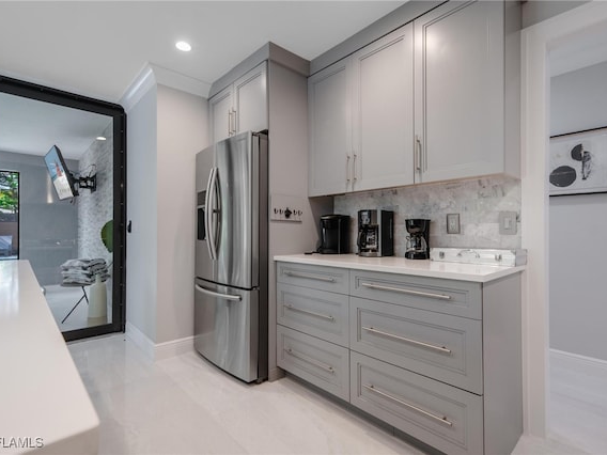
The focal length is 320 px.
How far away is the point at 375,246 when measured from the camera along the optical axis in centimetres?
235

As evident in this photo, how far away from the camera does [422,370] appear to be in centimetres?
155

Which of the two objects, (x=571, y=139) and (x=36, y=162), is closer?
(x=571, y=139)

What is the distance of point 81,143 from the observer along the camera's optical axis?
3.44 metres

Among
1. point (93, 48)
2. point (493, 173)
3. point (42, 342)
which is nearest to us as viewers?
point (42, 342)

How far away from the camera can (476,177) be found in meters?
1.80

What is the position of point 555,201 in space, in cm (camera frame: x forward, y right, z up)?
(274, 217, 23)

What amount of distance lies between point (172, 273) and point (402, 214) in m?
2.05

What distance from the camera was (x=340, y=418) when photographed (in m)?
1.92

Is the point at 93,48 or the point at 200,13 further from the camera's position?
the point at 93,48

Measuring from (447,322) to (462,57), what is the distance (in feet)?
4.58

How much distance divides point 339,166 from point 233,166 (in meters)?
0.80

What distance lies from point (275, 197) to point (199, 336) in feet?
4.75

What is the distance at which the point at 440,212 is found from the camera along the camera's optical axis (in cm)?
216

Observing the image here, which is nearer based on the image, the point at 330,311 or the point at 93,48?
the point at 330,311

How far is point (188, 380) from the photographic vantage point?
2.45 meters

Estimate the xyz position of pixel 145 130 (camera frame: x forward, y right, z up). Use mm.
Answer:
(3084, -1475, 909)

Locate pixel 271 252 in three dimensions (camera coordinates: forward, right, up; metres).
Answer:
(2.45, -0.23, -0.19)

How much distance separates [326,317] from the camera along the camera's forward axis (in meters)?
2.05

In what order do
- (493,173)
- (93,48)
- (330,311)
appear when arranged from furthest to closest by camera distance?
1. (93,48)
2. (330,311)
3. (493,173)

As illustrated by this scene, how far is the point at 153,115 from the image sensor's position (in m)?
2.95

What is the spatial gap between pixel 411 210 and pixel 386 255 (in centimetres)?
37

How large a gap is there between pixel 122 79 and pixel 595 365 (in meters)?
4.66
